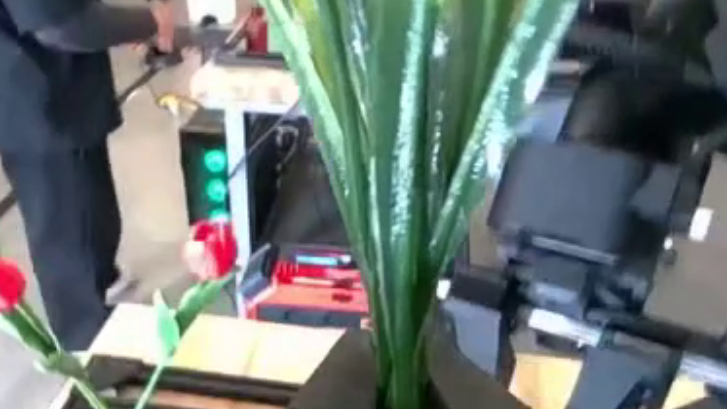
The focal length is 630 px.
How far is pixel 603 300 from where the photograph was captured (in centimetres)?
24.8

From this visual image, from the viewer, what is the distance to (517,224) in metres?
0.241

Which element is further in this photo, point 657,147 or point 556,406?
point 556,406

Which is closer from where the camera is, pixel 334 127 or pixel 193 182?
pixel 334 127

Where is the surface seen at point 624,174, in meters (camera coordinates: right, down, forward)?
(0.091, -0.010, 0.225)

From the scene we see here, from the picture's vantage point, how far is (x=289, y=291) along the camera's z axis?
1.846m

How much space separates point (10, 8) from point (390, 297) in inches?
52.98

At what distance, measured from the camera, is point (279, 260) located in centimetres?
191.1

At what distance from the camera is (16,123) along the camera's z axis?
1.286 meters

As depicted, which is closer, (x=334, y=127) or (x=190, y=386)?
(x=334, y=127)

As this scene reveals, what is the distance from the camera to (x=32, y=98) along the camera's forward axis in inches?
49.98

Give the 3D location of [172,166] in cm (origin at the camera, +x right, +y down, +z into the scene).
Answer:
(-92.2, -18.0, 302.3)

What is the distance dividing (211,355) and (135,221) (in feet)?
6.608

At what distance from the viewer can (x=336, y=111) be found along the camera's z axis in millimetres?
85

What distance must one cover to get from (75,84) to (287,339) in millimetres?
867

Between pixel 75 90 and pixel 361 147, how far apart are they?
140.4 centimetres

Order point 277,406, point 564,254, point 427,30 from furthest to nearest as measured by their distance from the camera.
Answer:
point 277,406, point 564,254, point 427,30

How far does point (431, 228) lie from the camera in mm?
85

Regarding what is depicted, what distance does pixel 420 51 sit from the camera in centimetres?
8.1

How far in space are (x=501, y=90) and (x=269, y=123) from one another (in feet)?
5.336

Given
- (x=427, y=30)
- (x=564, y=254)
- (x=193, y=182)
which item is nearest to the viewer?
(x=427, y=30)

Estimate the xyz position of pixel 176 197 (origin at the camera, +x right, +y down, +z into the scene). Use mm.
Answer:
(-833, -28, 2779)

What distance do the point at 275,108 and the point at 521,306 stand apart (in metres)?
1.402
